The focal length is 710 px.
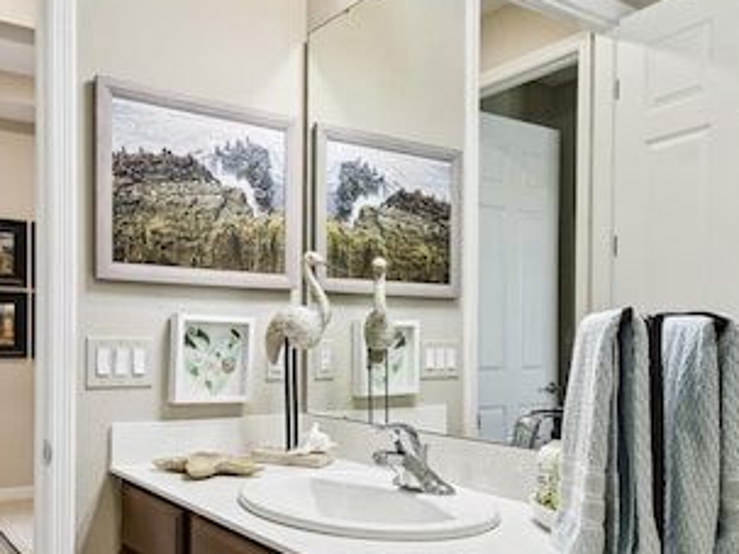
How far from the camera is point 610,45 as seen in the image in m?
1.44

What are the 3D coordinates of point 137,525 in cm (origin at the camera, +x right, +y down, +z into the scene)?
(-54, 58, 154)

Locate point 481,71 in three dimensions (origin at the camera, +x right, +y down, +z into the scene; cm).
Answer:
(24, -45, 167)

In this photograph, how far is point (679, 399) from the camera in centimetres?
97

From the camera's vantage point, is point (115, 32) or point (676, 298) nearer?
point (676, 298)

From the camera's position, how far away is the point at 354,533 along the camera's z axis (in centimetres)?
113

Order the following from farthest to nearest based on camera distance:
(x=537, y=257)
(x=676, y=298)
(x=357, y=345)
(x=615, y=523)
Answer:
1. (x=357, y=345)
2. (x=537, y=257)
3. (x=676, y=298)
4. (x=615, y=523)

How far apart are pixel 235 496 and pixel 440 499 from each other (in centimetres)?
41

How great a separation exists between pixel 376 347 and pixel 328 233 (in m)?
0.37

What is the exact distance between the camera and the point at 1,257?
14.7 ft

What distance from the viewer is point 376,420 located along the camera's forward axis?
184cm

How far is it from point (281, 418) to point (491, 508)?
80 cm

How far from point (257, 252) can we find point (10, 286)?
11.1 ft

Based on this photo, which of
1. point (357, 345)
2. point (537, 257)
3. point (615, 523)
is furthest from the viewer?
point (357, 345)

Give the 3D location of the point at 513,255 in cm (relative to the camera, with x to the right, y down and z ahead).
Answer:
(30, -4, 158)

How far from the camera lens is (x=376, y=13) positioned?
1924 millimetres

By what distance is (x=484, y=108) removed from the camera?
1.66m

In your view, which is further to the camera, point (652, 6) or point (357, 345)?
point (357, 345)

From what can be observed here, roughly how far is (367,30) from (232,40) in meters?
0.36

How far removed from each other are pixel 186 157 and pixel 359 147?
18.4 inches

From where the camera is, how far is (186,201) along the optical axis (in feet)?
5.92

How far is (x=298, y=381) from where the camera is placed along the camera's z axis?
6.50 ft
